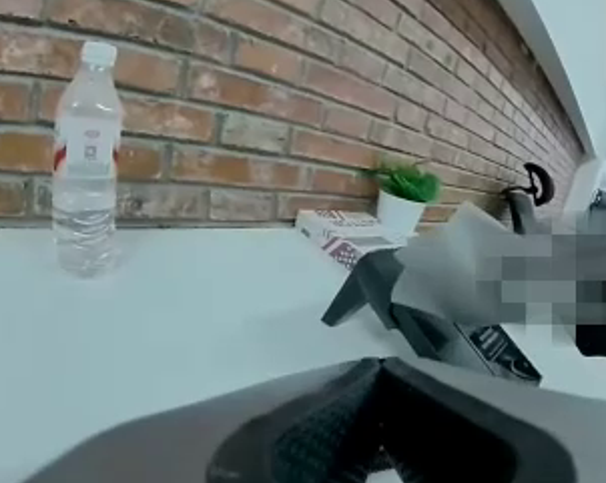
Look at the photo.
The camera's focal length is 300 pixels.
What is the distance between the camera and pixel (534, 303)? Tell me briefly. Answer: Approximately 6.3 inches.
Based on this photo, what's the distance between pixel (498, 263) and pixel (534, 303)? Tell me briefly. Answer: 1.5 inches
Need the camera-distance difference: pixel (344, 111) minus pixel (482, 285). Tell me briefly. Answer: That's about 13.6 inches.
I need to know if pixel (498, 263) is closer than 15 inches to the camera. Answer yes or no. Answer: yes
